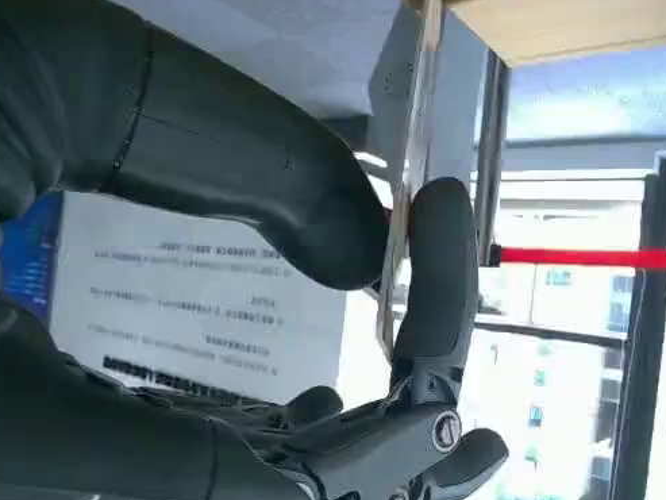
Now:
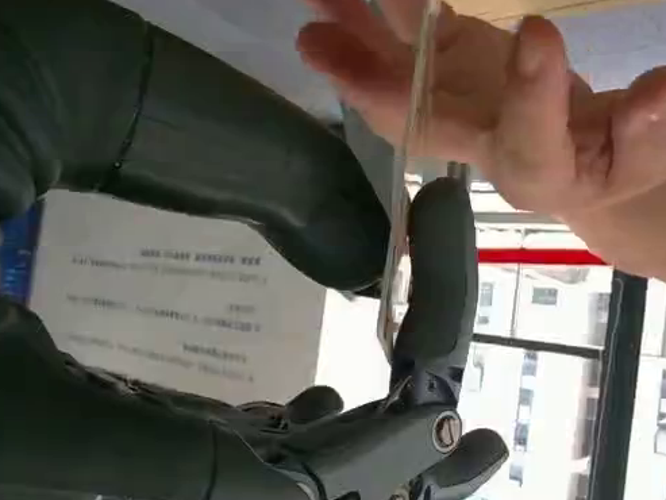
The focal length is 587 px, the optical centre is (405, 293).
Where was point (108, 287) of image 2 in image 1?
[129, 280]
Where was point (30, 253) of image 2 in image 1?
[51, 247]
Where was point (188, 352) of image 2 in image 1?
[211, 344]
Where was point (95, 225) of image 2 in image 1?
[113, 218]
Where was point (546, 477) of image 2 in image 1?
[562, 460]
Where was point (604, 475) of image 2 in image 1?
[627, 460]
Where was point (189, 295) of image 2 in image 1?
[210, 288]
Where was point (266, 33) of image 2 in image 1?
[286, 28]
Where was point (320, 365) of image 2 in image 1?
[342, 358]
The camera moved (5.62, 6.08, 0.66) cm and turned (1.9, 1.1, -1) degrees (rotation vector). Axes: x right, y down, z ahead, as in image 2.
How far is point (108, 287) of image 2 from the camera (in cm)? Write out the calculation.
Same point in image 1: (129, 280)
Lens distortion: small
Corrected for the turn = (129, 280) rotated by (-1.9, -1.1, 1) degrees = (115, 294)
Parallax in x = 115 − 108 = 7 px, too small to triangulate
Estimated depth ≈ 437.7 cm
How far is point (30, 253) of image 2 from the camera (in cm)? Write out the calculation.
Same point in image 1: (51, 247)
Lens distortion: small
Corrected for the turn = (51, 247) rotated by (-1.9, -1.1, 1) degrees = (37, 260)
Parallax in x = 37 − 30 = 7 px, too small to triangulate
Estimated depth ≈ 500.8 cm
